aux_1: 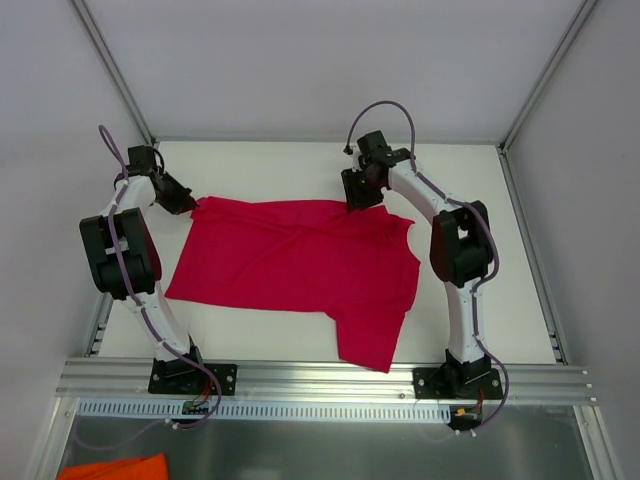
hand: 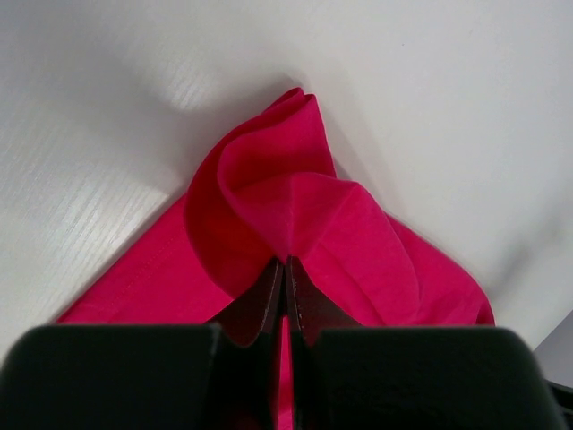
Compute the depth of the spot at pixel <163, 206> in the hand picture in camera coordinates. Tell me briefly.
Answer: Close to 182 millimetres.
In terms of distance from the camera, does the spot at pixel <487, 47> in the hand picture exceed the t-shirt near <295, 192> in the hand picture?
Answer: Yes.
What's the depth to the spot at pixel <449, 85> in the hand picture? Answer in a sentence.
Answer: It's 244 millimetres away.
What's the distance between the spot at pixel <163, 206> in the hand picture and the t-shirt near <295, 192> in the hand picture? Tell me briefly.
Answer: approx 71 millimetres
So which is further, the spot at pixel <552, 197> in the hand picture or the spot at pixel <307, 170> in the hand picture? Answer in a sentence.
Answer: The spot at pixel <552, 197> in the hand picture is further.
